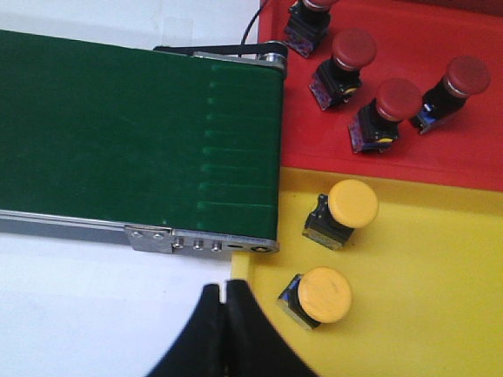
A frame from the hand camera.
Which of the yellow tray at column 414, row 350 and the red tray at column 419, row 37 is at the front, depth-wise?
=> The yellow tray.
